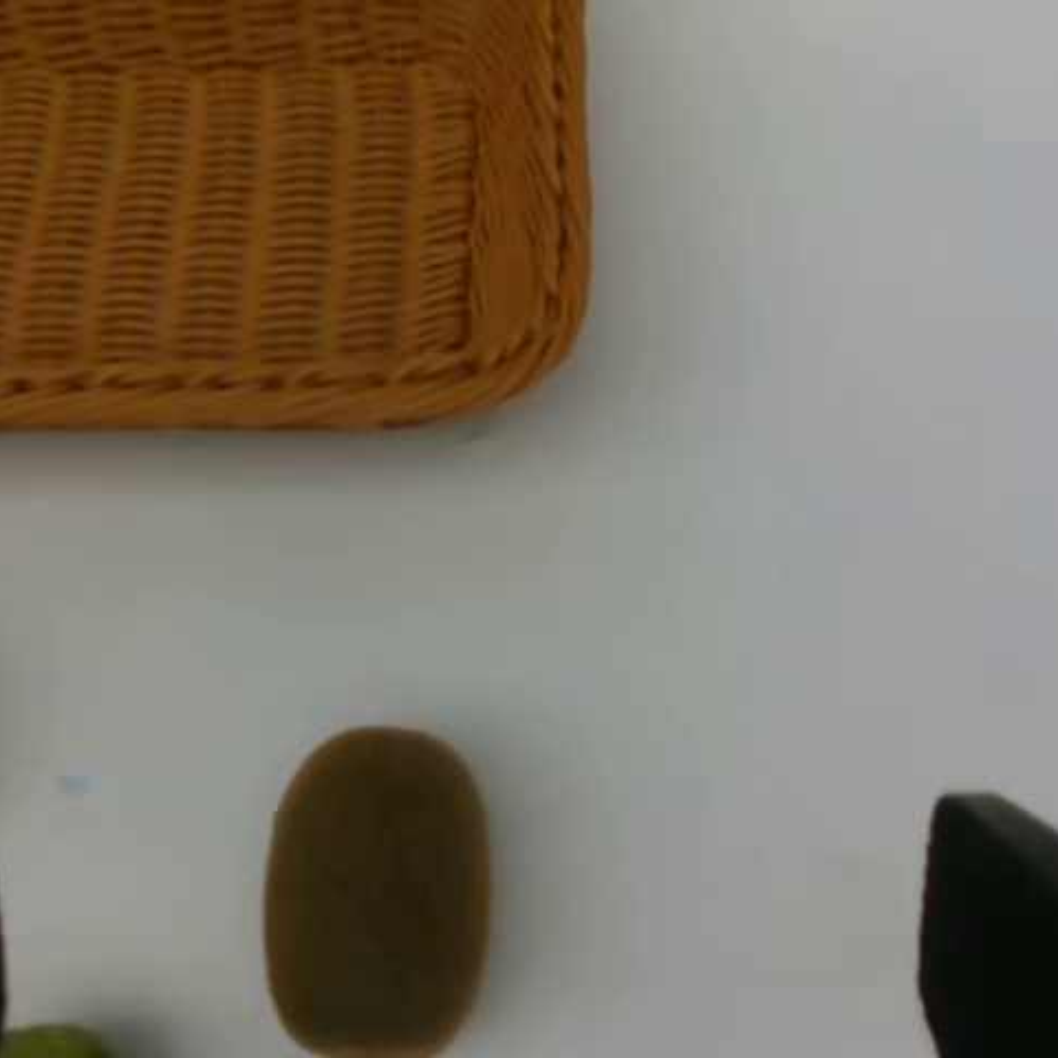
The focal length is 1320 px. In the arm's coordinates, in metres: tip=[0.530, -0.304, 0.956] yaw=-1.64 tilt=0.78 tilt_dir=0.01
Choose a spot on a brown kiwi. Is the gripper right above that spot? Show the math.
Brown kiwi: at (378, 871)
Spot straight below the gripper: (512, 1005)
Offset right in the picture ≈ -0.029 m
Offset up in the picture ≈ 0.027 m
Picture right, in the arm's axes = (cos(yaw), sin(yaw)) = (cos(-1.64), sin(-1.64)) = (-0.069, -0.998)
Picture up, in the arm's axes = (-sin(yaw), cos(yaw)) = (0.998, -0.069)
Move = offset right × picture right + offset up × picture up = -0.029 × (-0.069, -0.998) + 0.027 × (0.998, -0.069) = (0.029, 0.027) m
Goal = tip + move = (0.530, -0.304) + (0.029, 0.027) = (0.559, -0.277) m
Distance to move = √(0.029² + 0.027²) = 0.040 m
Lined up (within 0.02 m)? 0.040 ≥ 0.02, so no
